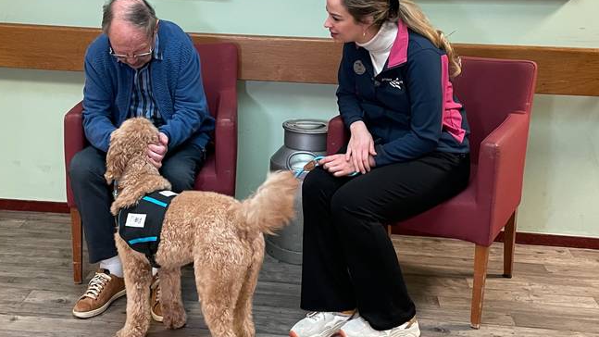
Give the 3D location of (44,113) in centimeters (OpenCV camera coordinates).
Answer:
(-123, -27, 366)

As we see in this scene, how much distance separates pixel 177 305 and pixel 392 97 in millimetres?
1051

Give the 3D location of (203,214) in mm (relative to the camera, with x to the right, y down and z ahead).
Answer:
(-284, 135, 2252)

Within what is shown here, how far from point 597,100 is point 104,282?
227 centimetres

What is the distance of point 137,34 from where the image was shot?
2595 mm

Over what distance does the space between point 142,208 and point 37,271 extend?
1024mm

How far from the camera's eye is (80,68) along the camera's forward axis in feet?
11.2

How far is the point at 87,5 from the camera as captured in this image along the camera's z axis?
11.5ft

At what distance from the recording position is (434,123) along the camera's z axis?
2585 millimetres

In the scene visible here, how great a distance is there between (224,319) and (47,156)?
1826 mm

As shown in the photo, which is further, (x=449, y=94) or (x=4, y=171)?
(x=4, y=171)

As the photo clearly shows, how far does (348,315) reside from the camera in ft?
9.00

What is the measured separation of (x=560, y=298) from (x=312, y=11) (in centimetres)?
162

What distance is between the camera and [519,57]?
3.26 metres

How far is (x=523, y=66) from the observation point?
9.66 ft

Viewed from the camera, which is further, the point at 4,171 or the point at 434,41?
the point at 4,171

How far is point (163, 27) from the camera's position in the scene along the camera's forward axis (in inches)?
113

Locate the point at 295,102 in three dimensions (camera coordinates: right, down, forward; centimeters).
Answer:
(-2, -31, 358)

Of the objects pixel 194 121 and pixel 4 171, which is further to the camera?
pixel 4 171

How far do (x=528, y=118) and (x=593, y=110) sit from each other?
2.30 ft

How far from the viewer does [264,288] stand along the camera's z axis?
3081 mm
